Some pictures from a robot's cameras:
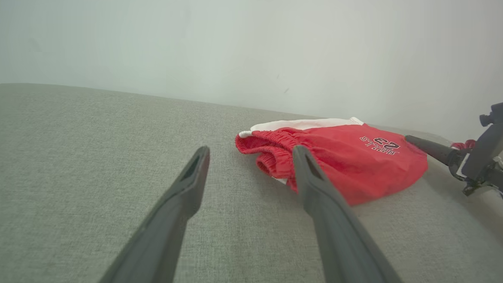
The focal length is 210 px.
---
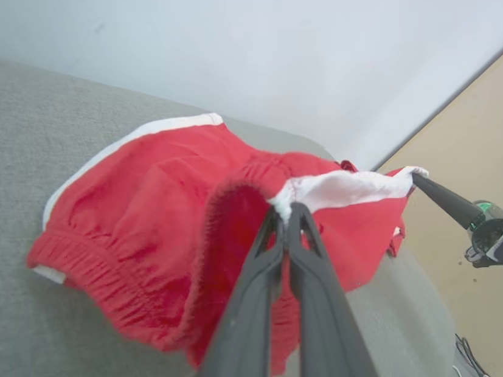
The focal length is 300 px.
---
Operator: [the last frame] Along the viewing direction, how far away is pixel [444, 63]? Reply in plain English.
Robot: The depth is 945 millimeters.
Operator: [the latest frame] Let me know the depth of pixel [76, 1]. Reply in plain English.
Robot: It's roughly 399 millimeters from the lens.
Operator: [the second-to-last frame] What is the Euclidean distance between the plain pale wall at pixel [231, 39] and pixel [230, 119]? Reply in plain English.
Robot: 253 millimeters
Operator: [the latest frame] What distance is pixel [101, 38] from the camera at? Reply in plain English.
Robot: Estimated at 445 millimeters.
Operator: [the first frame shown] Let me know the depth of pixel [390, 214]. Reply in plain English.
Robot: Roughly 235 millimeters from the viewpoint.
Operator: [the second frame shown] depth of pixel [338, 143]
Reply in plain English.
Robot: 1001 millimeters, roughly.
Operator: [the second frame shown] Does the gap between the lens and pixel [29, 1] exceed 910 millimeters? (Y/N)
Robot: N
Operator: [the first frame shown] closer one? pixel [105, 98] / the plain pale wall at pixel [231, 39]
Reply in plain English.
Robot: Pixel [105, 98] is nearer the lens.
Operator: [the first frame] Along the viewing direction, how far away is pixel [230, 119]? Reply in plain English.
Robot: Close to 341 millimeters.
